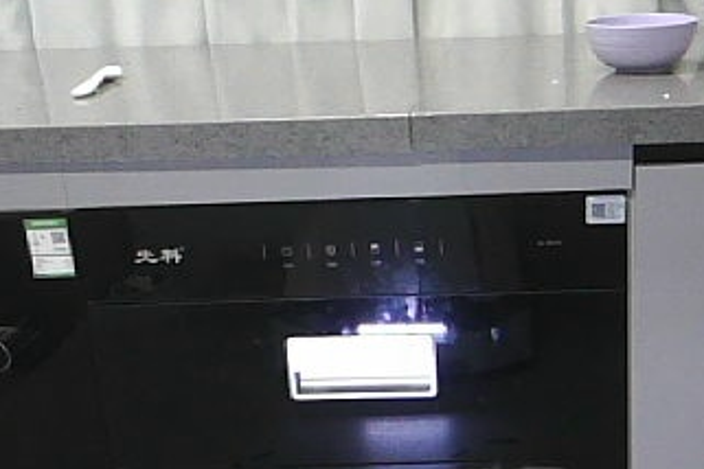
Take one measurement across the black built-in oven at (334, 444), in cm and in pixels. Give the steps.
Physical size ≈ 57.9 cm
Edges: (116, 452), (624, 434)
Size in the image = sqrt((624 - 116)^2 + (452 - 434)^2) = 508 px
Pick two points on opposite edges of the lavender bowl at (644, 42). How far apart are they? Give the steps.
Physical size ≈ 11.3 cm
Edges: (591, 42), (689, 42)
Size in the image = 689 - 591 = 98 px
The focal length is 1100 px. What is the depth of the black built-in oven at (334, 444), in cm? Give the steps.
Distance = focal length * physical size / size in the image = 1100 * 57.9 / 508 = 125.4 cm
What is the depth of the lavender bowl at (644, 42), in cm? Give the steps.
Distance = focal length * physical size / size in the image = 1100 * 11.3 / 98 = 126.8 cm
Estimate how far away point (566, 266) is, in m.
1.174
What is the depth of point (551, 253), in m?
1.169
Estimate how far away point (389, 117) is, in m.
1.104
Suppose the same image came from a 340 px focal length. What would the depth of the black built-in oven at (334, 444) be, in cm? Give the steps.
Distance = focal length * physical size / size in the image = 340 * 57.9 / 508 = 38.8 cm
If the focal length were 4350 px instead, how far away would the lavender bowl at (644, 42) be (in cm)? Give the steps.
Distance = focal length * physical size / size in the image = 4350 * 11.3 / 98 = 501.6 cm
